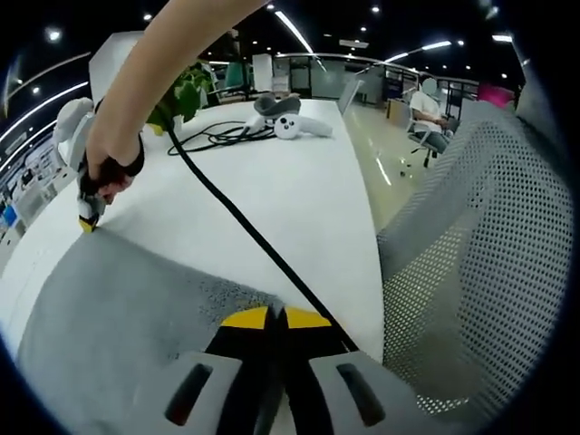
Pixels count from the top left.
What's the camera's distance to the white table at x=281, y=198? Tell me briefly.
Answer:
I'd say 23 cm.
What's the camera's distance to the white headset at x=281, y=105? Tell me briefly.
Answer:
I'd say 52 cm.
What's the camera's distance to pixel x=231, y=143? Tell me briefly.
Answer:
I'd say 41 cm.
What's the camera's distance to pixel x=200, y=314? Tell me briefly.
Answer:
I'd say 12 cm.
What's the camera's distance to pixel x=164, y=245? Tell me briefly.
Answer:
I'd say 18 cm.
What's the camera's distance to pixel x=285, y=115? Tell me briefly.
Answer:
I'd say 41 cm.
